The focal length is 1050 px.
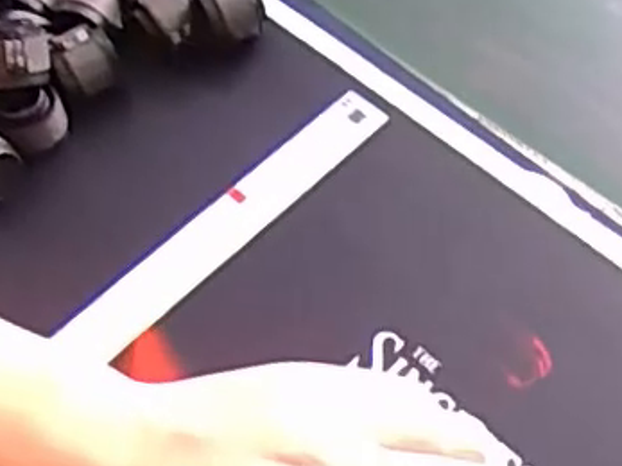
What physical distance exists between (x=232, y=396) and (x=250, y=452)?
28 mm

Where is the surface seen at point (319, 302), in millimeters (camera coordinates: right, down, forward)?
(4, 26, 402)

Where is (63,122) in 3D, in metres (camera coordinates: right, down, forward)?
(-0.106, -0.048, 0.460)

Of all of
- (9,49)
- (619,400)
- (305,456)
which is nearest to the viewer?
(305,456)

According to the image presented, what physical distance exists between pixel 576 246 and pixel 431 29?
152mm

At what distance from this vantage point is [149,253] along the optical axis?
16.79 inches

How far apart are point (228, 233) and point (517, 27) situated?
0.567 ft

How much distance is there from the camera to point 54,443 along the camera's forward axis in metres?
0.32

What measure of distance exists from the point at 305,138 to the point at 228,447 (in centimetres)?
17.7

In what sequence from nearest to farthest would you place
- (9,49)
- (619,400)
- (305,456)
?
1. (305,456)
2. (619,400)
3. (9,49)

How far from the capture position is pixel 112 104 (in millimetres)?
471

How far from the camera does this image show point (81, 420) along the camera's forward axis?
32.0cm

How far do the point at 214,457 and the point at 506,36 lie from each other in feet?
0.89

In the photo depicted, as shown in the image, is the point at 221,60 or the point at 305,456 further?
the point at 221,60

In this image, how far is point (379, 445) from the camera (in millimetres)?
304

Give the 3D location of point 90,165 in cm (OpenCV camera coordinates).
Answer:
(-9.4, -2.9, 45.8)

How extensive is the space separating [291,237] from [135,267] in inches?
2.45

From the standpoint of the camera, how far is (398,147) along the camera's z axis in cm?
44.0

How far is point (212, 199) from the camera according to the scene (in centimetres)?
43.7

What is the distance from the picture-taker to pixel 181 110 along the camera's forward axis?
0.46 metres

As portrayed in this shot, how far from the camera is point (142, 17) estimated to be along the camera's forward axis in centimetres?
46.7

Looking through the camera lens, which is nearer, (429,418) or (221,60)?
(429,418)

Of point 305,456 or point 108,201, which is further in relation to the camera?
point 108,201
